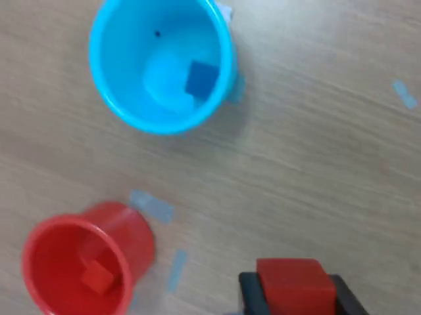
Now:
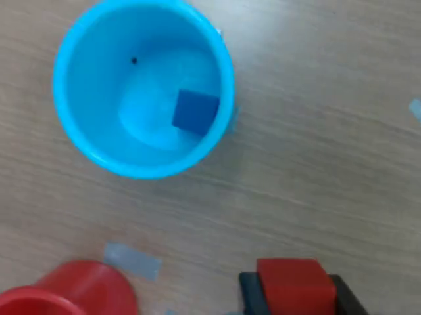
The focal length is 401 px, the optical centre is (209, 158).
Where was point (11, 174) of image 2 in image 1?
[56, 127]
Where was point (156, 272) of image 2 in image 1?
[169, 216]
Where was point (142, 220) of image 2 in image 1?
[159, 172]
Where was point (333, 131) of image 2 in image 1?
[326, 105]
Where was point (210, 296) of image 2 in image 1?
[213, 240]
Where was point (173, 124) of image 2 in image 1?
[185, 90]
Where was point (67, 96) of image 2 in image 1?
[99, 64]
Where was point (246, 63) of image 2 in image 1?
[253, 41]
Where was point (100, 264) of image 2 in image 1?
[127, 206]
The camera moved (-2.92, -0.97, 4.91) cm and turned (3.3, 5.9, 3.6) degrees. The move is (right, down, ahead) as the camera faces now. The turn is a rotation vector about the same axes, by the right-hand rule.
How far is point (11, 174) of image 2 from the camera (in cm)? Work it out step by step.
Same point in image 1: (56, 127)
Lens distortion: small
With the camera's turn undone = (56, 127) rotated by (-3.3, -5.9, -3.6) degrees = (6, 161)
Parallax in y = 161 - 174 = -13 px
Pixels from centre = 161 - 158 = 3 px
Depth = (focal length × move down - pixels from centre × move ahead) / parallax = (401 × (-0.97) - 3 × 4.91) / (-13) = (-388.97 - 14.73) / (-13) = -403.7 / (-13) = 31.1 cm
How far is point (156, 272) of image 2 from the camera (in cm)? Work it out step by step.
Same point in image 1: (169, 216)
Lens distortion: small
With the camera's turn undone = (169, 216) rotated by (-3.3, -5.9, -3.6) degrees = (131, 245)
Parallax in y = 245 - 272 = -27 px
Pixels from centre = 245 - 158 = 87 px
Depth = (focal length × move down - pixels from centre × move ahead) / parallax = (401 × (-0.97) - 87 × 4.91) / (-27) = (-388.97 - 427.17) / (-27) = -816.14 / (-27) = 30.2 cm
